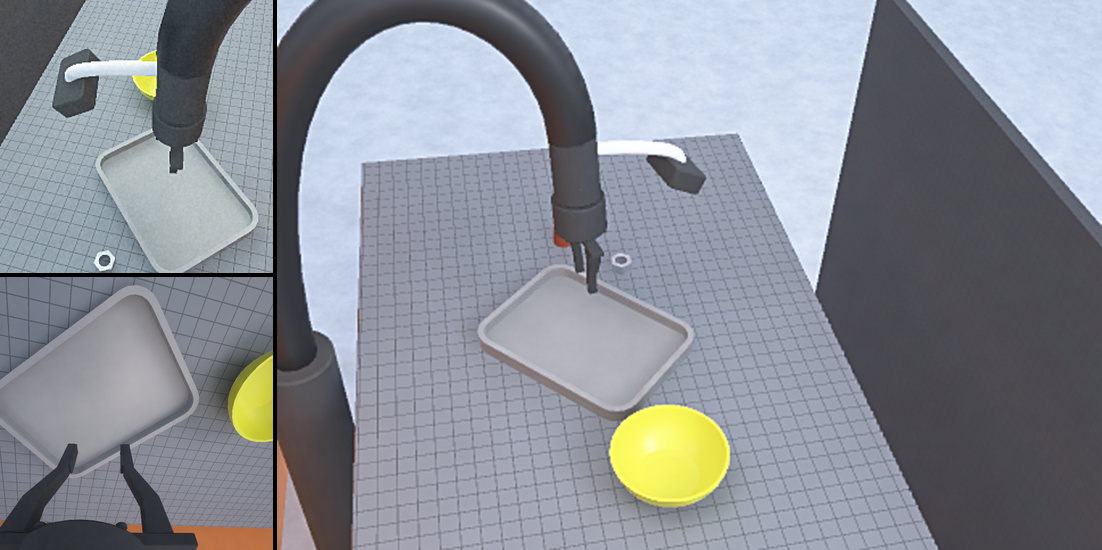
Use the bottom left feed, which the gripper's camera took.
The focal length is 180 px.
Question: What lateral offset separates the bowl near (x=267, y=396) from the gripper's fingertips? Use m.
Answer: 0.229 meters to the right.

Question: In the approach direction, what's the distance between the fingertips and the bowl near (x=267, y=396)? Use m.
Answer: About 0.121 meters.

